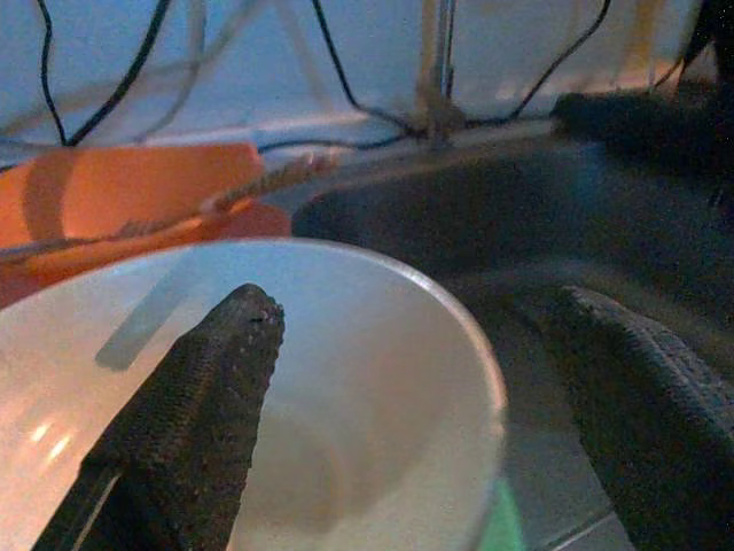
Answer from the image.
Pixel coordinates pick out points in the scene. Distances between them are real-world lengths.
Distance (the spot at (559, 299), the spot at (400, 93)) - 0.493m
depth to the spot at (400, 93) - 0.537m
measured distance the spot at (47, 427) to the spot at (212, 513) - 0.143m
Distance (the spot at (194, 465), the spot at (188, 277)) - 0.144m
